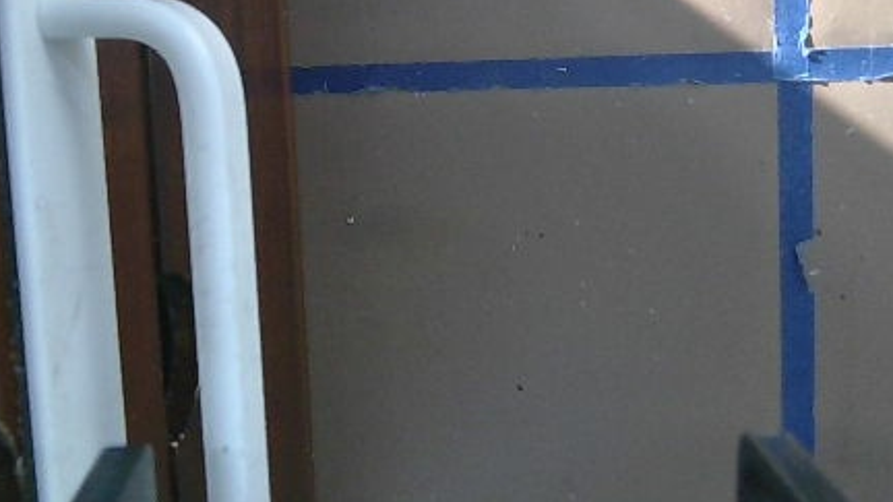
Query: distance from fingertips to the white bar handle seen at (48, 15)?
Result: about 3.9 inches
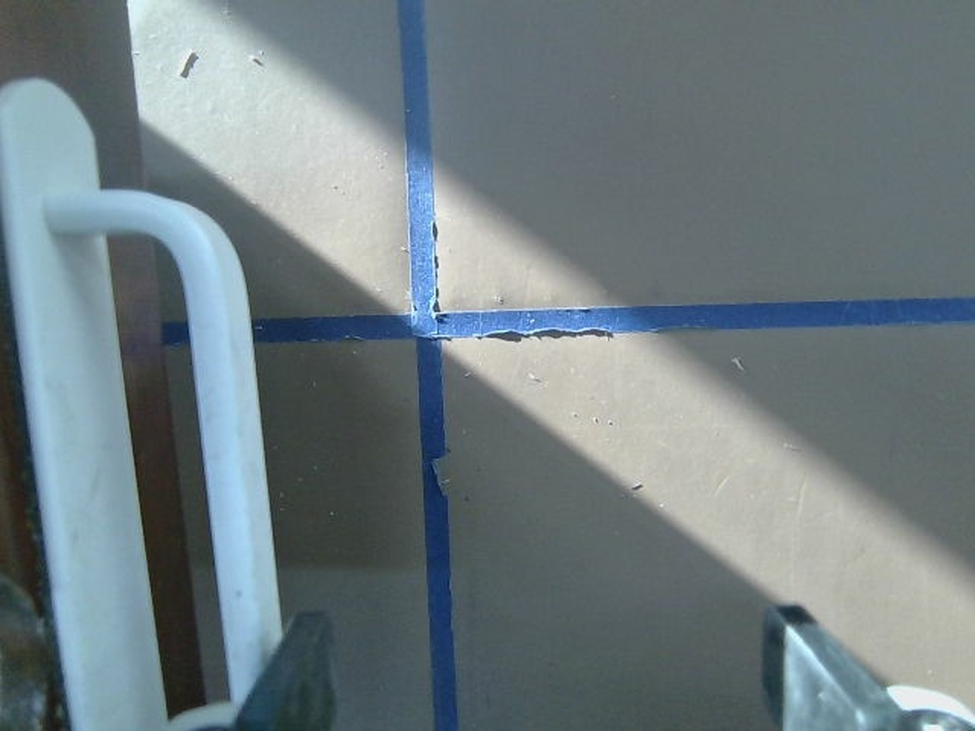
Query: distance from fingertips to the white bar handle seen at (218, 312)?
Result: about 4.0 inches
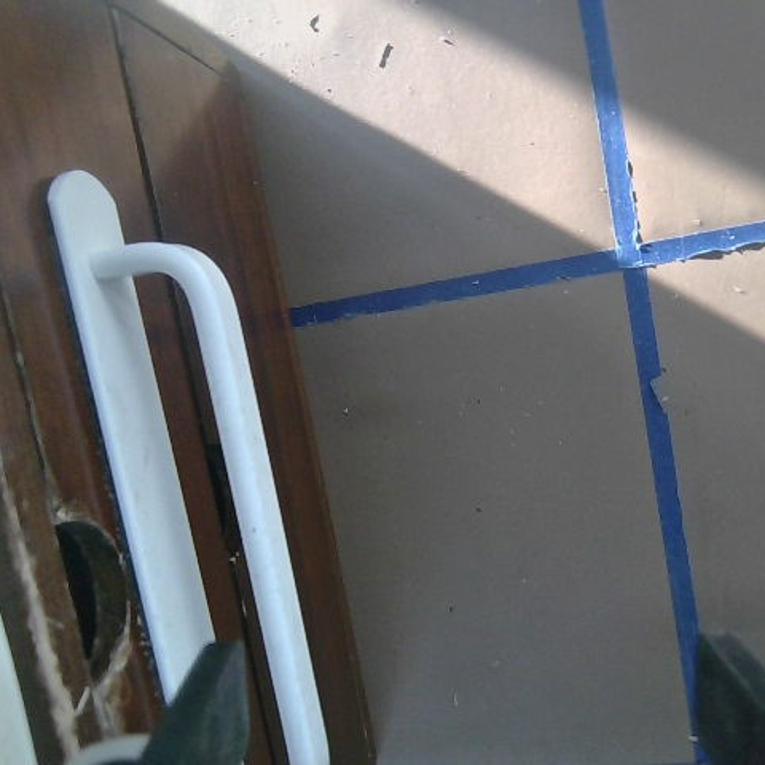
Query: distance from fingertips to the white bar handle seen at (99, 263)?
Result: about 5.0 inches
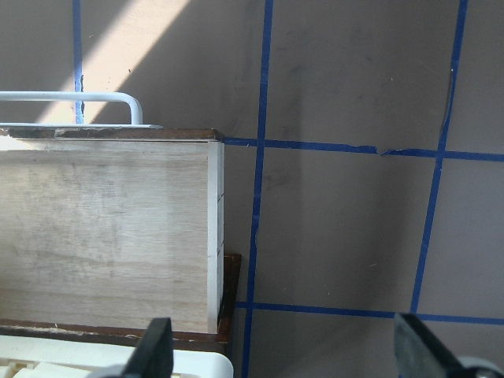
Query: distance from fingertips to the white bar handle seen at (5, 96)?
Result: about 13.2 inches
